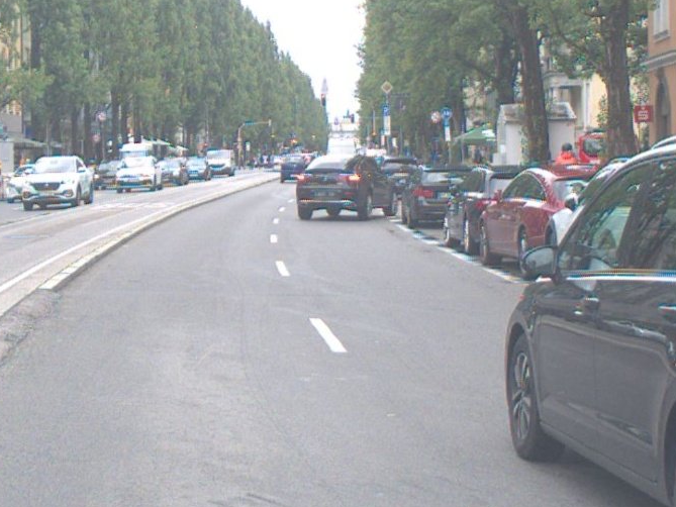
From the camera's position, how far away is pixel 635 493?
7.86 m

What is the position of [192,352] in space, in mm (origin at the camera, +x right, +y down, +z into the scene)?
(-1177, 769, 13184)

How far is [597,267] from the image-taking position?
7.88 meters

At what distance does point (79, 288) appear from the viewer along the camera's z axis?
19.6 m

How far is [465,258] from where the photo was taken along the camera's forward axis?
87.5 feet

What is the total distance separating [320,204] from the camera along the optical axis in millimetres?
41911

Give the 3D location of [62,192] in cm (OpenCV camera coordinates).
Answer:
(-897, -187, 5248)

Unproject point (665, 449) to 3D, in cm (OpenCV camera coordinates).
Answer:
(128, 73, 666)

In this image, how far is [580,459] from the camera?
832 centimetres

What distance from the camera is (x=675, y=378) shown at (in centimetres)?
638

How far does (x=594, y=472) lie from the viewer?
835cm

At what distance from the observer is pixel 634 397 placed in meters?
6.84
